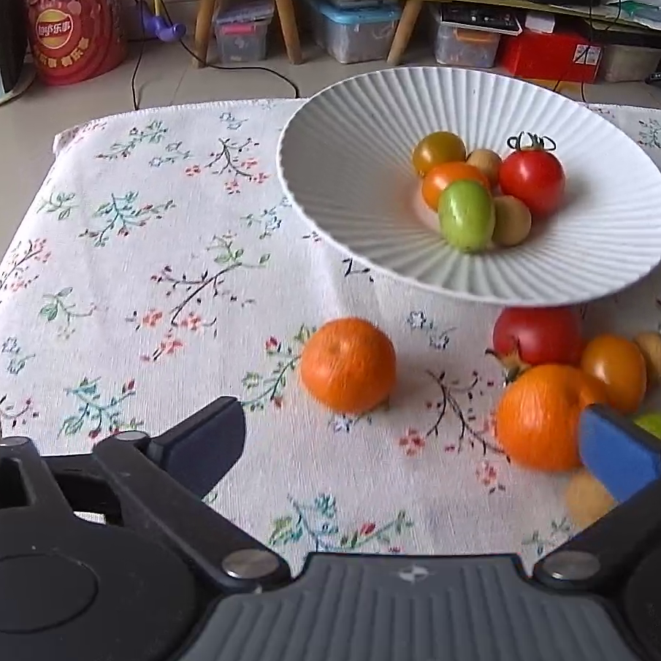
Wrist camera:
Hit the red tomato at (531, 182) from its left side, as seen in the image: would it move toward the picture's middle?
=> no
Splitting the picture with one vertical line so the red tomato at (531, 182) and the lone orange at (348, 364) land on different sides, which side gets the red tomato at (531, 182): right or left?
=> right
